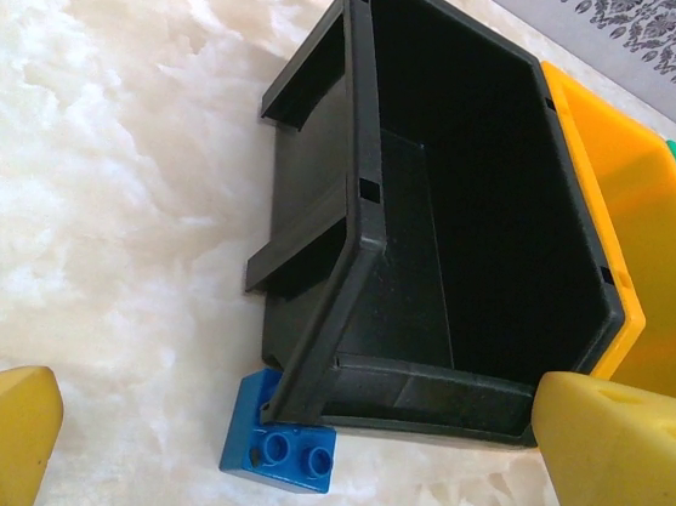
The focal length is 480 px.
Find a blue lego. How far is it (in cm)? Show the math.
Position in the image: (289, 458)
Opposite edges: (231, 417), (333, 444)
Size in pixels = √((333 - 231)² + (444 - 417)²) = 106 px
True size ≈ 3.5 cm
Depth = focal length · true size / size in pixels = 480 · 3.5 / 106 = 15.8 cm
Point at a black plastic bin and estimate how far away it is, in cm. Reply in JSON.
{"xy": [431, 267], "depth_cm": 24.9}
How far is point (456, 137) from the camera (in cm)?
26.9
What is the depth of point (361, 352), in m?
0.205
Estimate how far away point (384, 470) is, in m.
0.187
